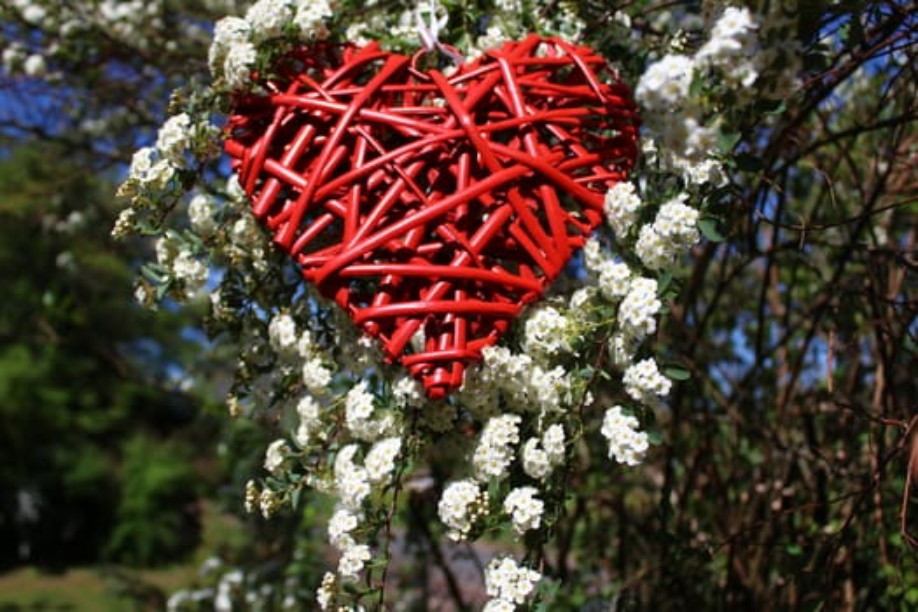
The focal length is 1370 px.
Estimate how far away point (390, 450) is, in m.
0.881
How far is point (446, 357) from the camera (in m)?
0.832
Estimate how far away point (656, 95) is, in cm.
72.9
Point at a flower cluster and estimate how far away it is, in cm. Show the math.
Position in the image: (625, 436)
Edges: (611, 408), (637, 464)
Size in the image = √((637 − 611)² + (464 − 408)²) = 62 px
True size ≈ 3.7 cm
Depth = focal length × true size / size in the image = 1370 × 3.7 / 62 = 81.8 cm
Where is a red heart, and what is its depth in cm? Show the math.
Position in the image: (432, 182)
Edges: (254, 200), (632, 165)
Size in the image = √((632 − 254)² + (200 − 165)²) = 380 px
True size ≈ 24.1 cm
Depth = focal length × true size / size in the image = 1370 × 24.1 / 380 = 86.9 cm
